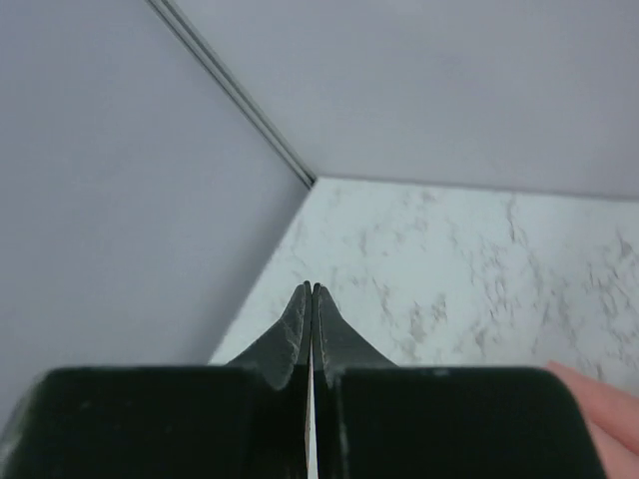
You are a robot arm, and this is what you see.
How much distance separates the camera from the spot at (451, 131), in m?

I'd estimate 0.640 m.

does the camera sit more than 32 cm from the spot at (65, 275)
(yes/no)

Yes.

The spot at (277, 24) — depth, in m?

Its depth is about 0.628 m.

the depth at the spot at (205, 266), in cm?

About 86.6 cm.

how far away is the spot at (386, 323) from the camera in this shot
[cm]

Somewhere near 67.5 cm.

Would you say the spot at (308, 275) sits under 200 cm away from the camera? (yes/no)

Yes.

